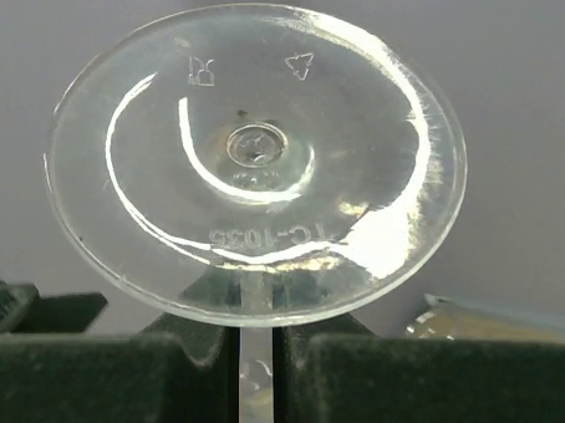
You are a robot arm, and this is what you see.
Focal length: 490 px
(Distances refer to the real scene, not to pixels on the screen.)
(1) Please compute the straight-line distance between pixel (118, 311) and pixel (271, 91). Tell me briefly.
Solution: About 704 millimeters apart.
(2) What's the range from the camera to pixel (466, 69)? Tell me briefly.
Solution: About 717 millimeters.
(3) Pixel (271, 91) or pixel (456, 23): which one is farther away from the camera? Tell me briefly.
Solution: Pixel (456, 23) is further.
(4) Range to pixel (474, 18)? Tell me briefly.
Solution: Close to 665 millimeters.
